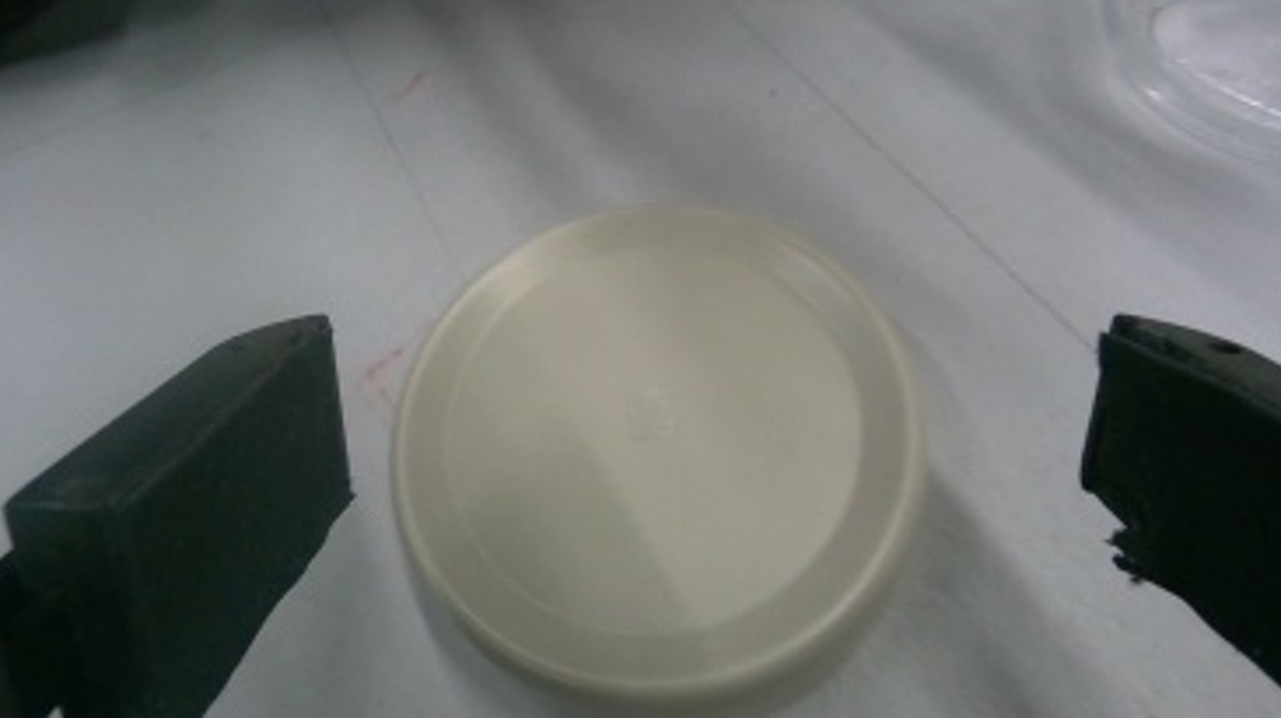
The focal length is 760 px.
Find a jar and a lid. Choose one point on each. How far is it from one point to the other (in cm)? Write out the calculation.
Jar: pixel (1258, 43), depth ~ 17.2 cm
Lid: pixel (656, 446), depth ~ 11.3 cm
Gap across the image ~ 16.0 cm
Depth gap = 17.2 - 11.3 = 5.9 cm
Distance = sqrt(gap across the image**2 + depth gap**2) = sqrt(16.0**2 + 5.9**2) = 17.1 cm
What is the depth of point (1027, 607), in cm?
11.3
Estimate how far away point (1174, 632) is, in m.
0.109
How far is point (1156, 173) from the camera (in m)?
0.155
